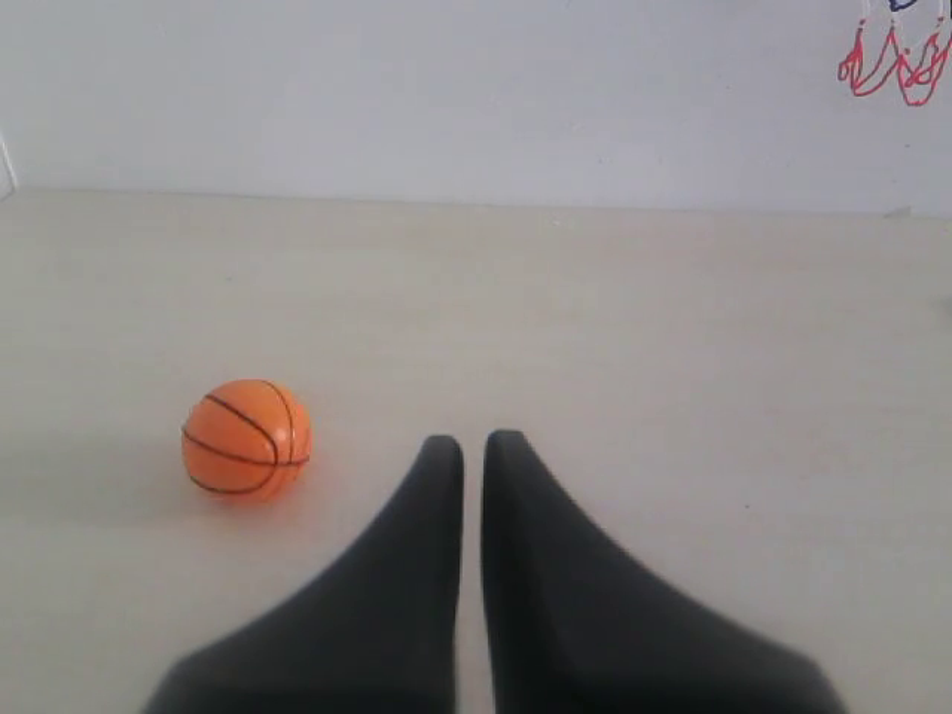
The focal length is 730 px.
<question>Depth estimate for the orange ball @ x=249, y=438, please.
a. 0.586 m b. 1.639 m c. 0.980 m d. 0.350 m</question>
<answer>d</answer>
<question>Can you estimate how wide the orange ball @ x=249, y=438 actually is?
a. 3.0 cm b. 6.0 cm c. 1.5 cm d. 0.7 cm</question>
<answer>b</answer>
